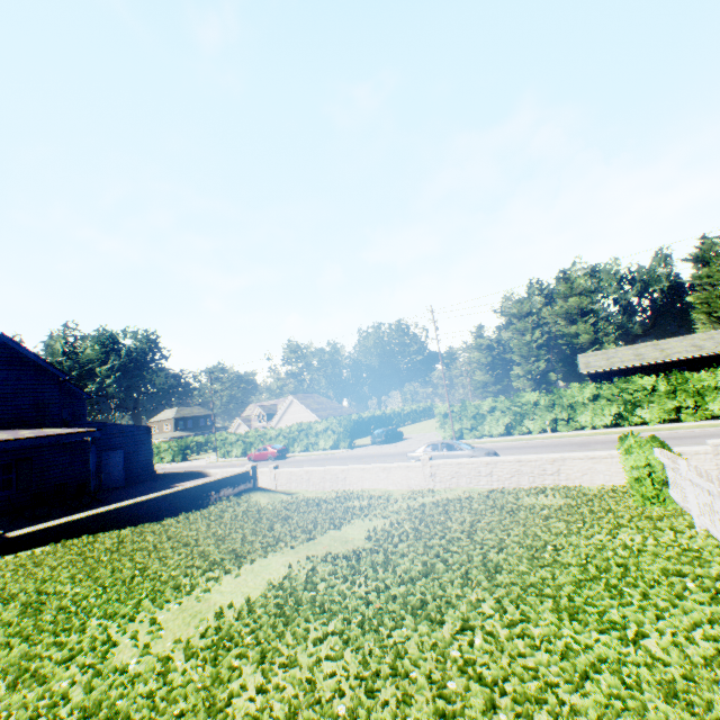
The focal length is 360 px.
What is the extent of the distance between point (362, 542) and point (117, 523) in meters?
10.6

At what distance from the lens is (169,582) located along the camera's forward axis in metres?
6.90

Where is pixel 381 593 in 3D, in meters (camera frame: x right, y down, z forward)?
(0.35, 3.68, 5.68)

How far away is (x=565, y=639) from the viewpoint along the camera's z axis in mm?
4199

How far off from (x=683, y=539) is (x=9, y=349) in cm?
2844

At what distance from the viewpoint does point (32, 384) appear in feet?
65.9

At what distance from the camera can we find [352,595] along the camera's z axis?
5.51 m

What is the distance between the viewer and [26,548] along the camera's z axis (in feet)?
37.4

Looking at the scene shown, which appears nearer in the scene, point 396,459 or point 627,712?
point 627,712

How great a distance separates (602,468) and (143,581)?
1430 centimetres

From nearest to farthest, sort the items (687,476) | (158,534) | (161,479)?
(687,476)
(158,534)
(161,479)

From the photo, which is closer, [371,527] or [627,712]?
[627,712]

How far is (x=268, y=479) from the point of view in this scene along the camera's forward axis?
2194 cm

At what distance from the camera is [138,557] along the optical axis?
8.64 meters

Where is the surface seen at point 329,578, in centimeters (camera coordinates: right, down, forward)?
(-53, 378, 621)

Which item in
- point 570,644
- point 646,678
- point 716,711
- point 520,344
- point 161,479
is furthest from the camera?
point 520,344

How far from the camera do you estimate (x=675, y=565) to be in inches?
220

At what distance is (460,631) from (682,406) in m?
29.4

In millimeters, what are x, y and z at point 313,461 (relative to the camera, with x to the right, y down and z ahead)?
(-4191, 9138, 32312)

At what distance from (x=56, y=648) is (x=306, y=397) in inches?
2069

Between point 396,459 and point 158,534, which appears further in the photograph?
point 396,459

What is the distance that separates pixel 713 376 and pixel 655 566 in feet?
83.8

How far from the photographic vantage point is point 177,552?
8.76 m
